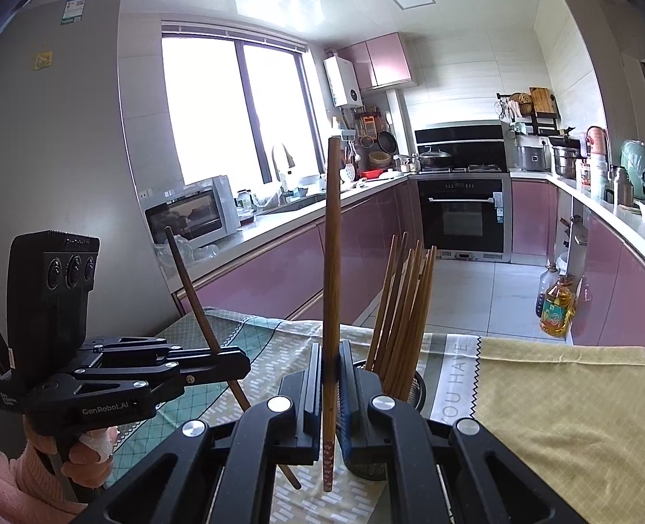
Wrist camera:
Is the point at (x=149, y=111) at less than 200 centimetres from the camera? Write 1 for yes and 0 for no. 1
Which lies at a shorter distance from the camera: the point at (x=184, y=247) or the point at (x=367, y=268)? the point at (x=184, y=247)
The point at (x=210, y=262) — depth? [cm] approx. 81.4 centimetres
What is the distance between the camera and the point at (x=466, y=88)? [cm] approx. 201.8 centimetres
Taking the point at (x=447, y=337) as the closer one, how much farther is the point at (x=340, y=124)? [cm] approx. 193.7 centimetres
